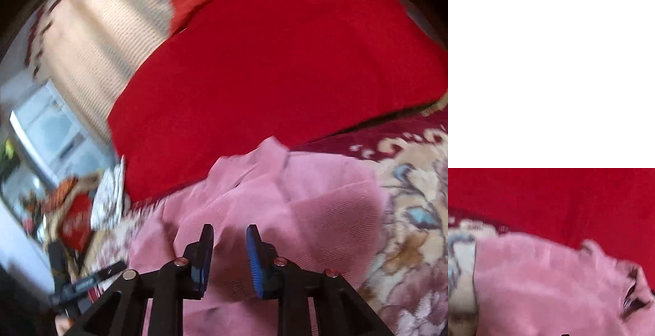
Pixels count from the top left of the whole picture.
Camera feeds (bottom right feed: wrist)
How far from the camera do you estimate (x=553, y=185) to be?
40.7cm

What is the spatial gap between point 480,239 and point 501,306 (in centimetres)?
11.2

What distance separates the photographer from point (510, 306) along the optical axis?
0.507 feet

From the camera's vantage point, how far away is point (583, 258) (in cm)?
32.6

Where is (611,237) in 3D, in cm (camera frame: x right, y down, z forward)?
(15.2, -4.0, 44.7)

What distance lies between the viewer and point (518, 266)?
0.675ft

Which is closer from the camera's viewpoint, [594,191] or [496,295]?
[496,295]

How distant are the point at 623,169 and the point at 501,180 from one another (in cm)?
33.2

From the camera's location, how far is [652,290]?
1.597 feet

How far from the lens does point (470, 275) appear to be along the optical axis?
0.191 metres

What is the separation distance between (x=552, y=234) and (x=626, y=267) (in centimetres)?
17.4

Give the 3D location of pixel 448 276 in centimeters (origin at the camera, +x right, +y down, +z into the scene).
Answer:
(-10.9, 2.4, 17.6)

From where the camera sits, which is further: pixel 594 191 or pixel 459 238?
pixel 594 191

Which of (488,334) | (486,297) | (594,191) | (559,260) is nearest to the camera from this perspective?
(488,334)

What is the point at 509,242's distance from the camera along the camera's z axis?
0.235 m

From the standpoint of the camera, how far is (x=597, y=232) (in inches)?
17.17

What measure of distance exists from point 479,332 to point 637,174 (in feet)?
1.804
